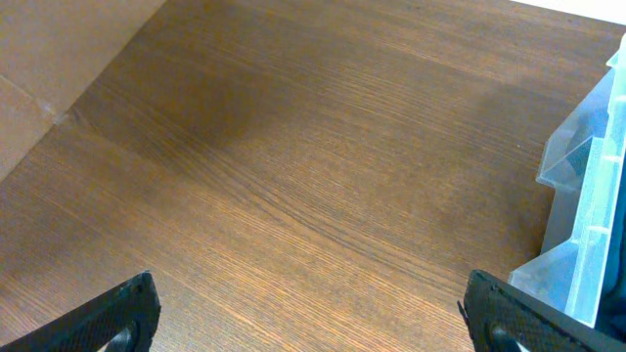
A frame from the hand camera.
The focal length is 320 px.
Answer this for the image: point (x=211, y=164) closer to the camera than point (x=224, y=306)? Return a boolean. Answer: false
Point (x=318, y=181): less than 20 centimetres from camera? Return a boolean. Answer: false
Looking at this photo, would you say point (x=588, y=211) is nearer to the camera than point (x=356, y=105)? Return a boolean. Answer: true
Who is nearer to the camera, point (x=371, y=59) or point (x=500, y=260)? Answer: point (x=500, y=260)
Tell me the distance between point (x=224, y=306) and point (x=588, y=211). (in cm) No need to be exact. Number only. Answer: 31
What is the distance between point (x=211, y=164) and point (x=318, y=181), measured point to point? (in cm) No need to be exact. Number only. Answer: 13
